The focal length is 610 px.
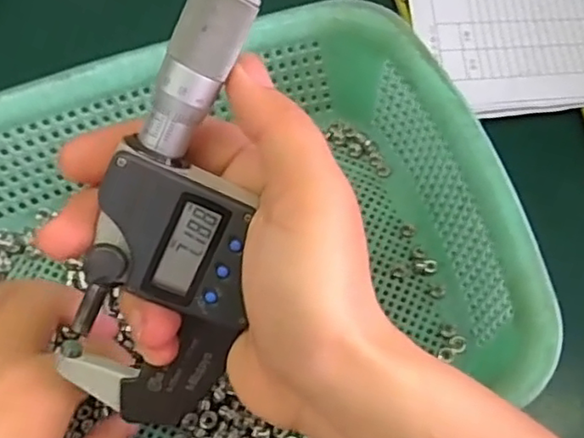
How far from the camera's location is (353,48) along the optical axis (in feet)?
1.032

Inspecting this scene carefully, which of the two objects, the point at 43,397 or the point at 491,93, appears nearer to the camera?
the point at 43,397

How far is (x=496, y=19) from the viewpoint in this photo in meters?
0.369

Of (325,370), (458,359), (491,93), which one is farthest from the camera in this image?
(491,93)

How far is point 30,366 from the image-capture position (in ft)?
0.772

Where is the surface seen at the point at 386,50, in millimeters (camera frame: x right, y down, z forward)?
(48, -82, 299)

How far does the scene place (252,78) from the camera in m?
0.190

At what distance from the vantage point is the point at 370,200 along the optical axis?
1.125 ft

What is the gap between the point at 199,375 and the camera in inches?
8.62

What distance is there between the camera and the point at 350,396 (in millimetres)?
173

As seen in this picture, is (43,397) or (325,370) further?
(43,397)

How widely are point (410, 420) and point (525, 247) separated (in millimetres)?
105

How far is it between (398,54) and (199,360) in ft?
0.563

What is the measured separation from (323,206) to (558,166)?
226 mm

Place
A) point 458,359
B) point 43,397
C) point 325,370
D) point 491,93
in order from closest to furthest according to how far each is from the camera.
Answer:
1. point 325,370
2. point 43,397
3. point 458,359
4. point 491,93

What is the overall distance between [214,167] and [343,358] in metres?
0.079

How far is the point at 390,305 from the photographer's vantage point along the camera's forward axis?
1.023 ft

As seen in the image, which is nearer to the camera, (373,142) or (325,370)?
(325,370)

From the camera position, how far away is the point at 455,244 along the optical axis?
1.021 feet

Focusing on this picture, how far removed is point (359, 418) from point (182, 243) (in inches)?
3.00

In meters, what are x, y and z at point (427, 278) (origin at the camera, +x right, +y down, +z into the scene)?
(0.073, 0.032, 0.313)

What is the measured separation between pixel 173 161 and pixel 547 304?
15.1 cm

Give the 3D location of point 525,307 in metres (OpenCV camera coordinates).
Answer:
(0.097, 0.037, 0.235)
